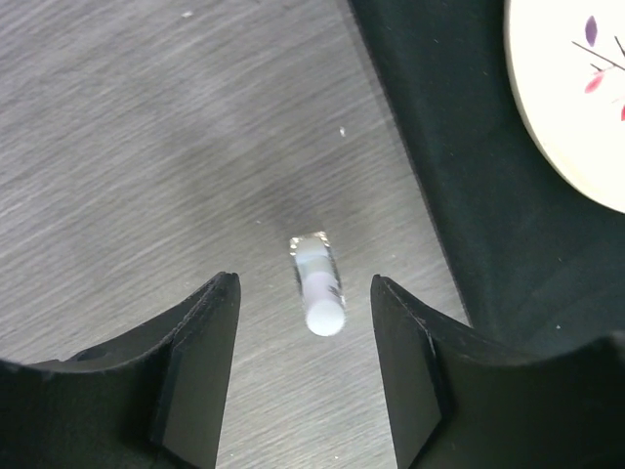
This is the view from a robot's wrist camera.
**Question:** distance camera the point at (333, 73)
Roughly is fine.
**Answer:** Its depth is about 19 centimetres.

**Question:** distance camera the point at (87, 339)
Roughly is fine.
**Answer:** Its depth is about 21 centimetres.

**Question:** distance camera the point at (332, 17)
Roughly is fine.
**Answer:** Its depth is about 18 centimetres.

